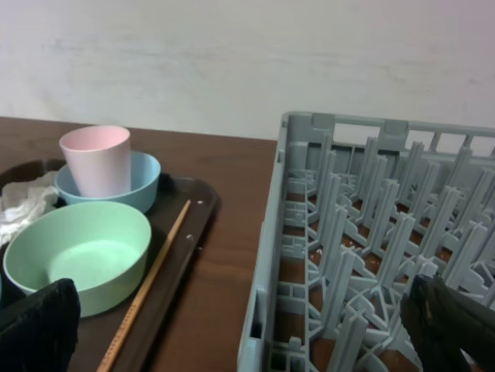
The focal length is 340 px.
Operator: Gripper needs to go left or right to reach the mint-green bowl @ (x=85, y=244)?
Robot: left
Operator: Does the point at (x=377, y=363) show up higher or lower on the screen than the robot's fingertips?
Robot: lower
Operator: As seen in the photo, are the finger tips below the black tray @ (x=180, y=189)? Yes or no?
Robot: yes
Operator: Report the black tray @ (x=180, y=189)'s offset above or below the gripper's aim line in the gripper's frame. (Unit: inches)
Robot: down by 4.8 in
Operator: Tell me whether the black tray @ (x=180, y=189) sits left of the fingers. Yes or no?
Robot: yes
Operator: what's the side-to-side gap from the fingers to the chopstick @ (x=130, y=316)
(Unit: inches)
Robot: left by 3.4 in
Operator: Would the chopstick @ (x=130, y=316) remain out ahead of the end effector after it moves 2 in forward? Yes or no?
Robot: yes
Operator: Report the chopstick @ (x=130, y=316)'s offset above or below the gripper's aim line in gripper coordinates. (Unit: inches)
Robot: down by 5.5 in
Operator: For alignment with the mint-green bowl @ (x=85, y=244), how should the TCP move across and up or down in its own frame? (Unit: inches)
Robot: left by 6.1 in, down by 4.9 in
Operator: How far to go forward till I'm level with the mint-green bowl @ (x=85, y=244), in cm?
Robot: approximately 21.0 cm
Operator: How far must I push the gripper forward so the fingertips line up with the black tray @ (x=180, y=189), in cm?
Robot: approximately 33.4 cm
